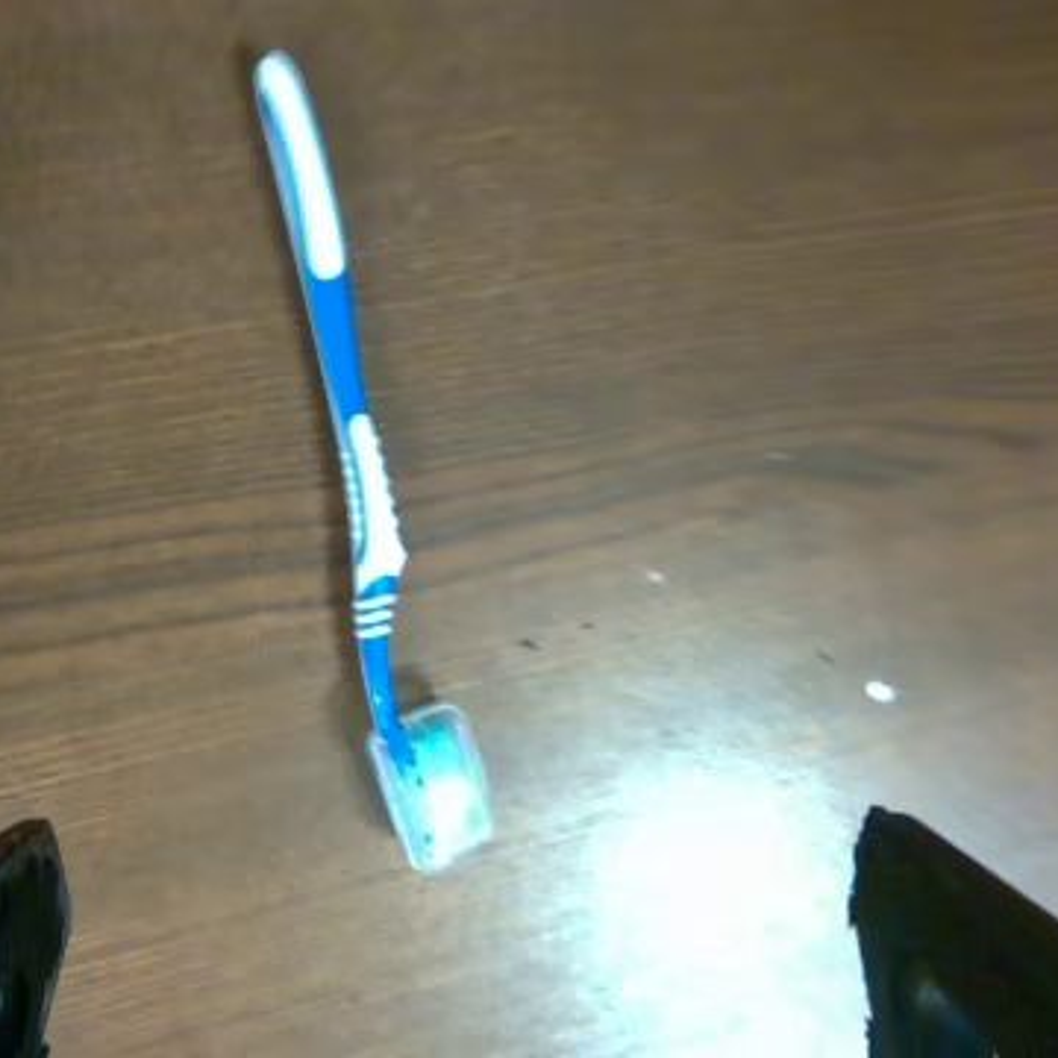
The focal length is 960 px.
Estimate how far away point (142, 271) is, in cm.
21.4
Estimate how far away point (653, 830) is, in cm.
25.7
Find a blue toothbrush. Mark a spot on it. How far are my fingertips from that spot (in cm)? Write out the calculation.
Where the fingertips would meet: at (424, 875), depth ≈ 9.5 cm
Blue toothbrush: at (430, 777), depth ≈ 22.5 cm
Forward = object depth - fingertip depth = 22.5 - 9.5 = 13.0 cm
Right of the fingertips ≈ 0.1 cm
Down from the fingertips ≈ 2.5 cm
Distance = √(forward² + right² + down²) = √(13.0² + 0.1² + 2.5²) = 13.2 cm
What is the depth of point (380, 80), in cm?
22.2
